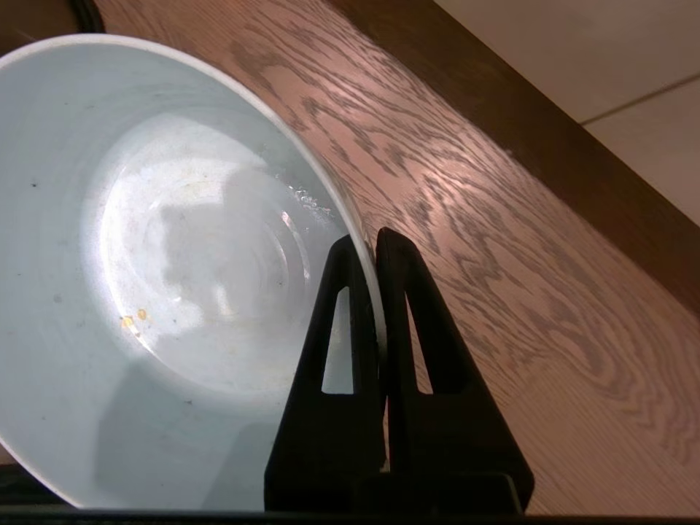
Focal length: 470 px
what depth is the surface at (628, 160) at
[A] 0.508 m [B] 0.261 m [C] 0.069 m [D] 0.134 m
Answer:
A
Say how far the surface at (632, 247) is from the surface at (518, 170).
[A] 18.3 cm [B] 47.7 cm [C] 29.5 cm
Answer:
A
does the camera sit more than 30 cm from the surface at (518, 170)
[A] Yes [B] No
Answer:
A
